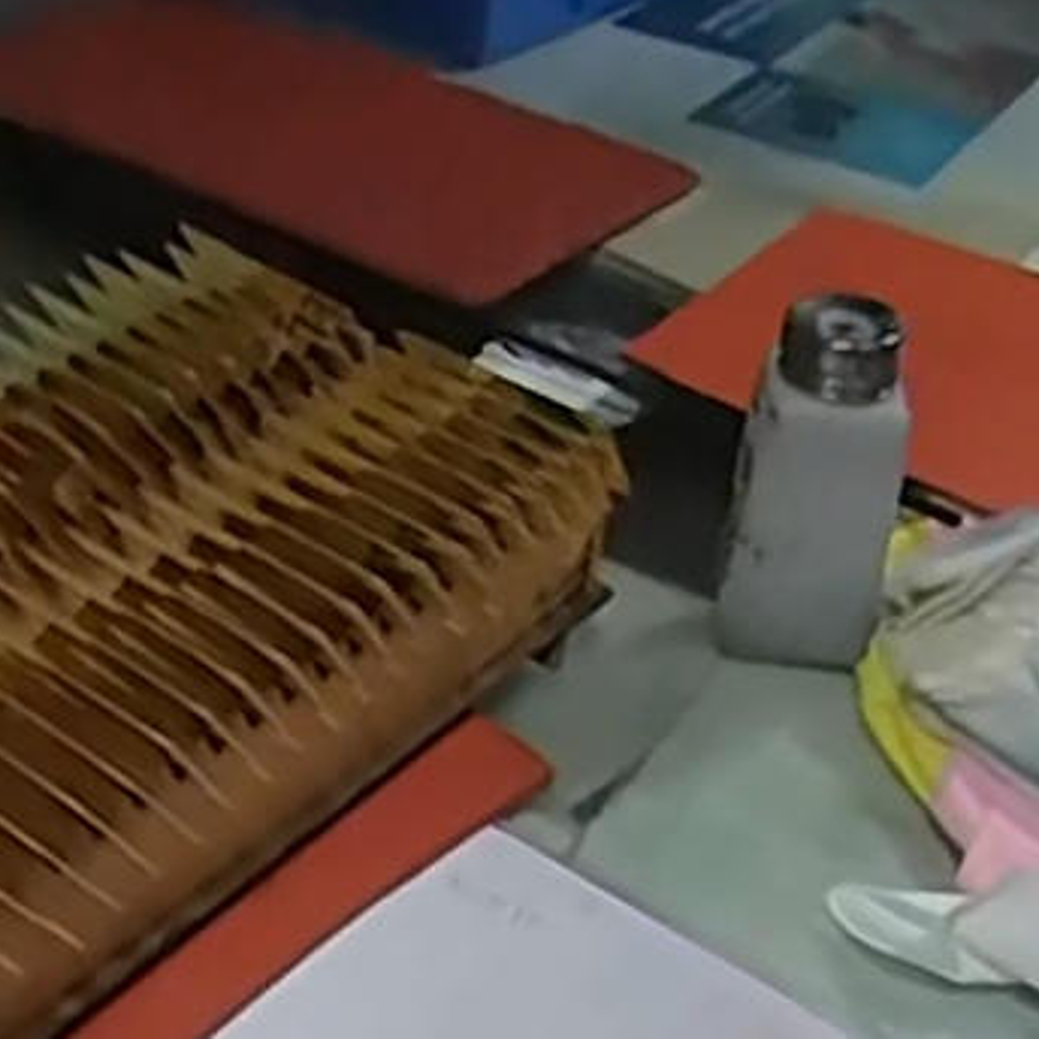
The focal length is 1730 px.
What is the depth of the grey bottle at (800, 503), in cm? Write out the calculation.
Opposite edges: (849, 293), (787, 663)
Real span ≈ 12.9 cm
Span in the image = √((849 - 787)² + (663 - 293)²) = 375 px
Depth = focal length · real span / span in the image = 1730 · 12.9 / 375 = 59.5 cm
